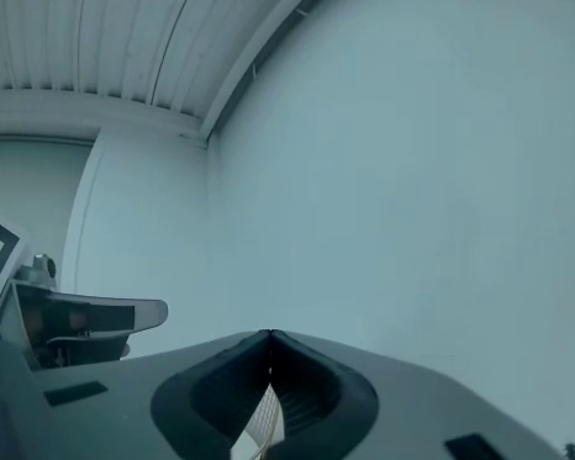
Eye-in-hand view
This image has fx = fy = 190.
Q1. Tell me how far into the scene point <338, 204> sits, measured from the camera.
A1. 23.1 in

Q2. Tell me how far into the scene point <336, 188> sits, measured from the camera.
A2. 23.6 in

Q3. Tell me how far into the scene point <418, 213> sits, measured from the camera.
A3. 16.0 in

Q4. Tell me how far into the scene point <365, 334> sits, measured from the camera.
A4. 18.1 in

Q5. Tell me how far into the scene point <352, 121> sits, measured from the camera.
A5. 22.4 in

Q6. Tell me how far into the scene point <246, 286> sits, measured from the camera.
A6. 36.5 in

